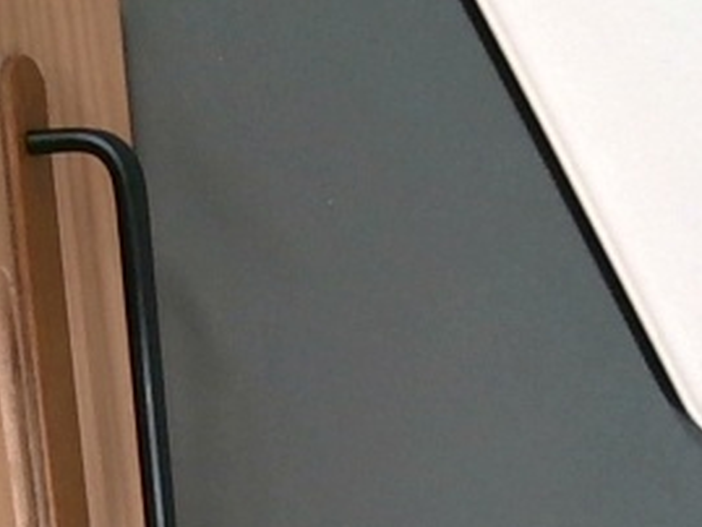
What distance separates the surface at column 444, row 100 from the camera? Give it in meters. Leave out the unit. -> 0.403
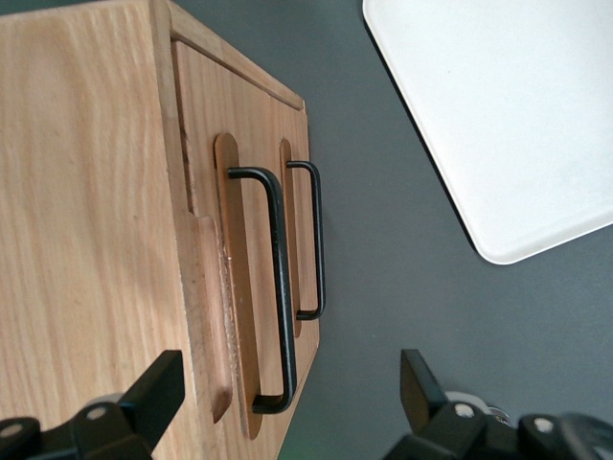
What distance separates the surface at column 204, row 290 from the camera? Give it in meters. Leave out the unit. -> 0.208
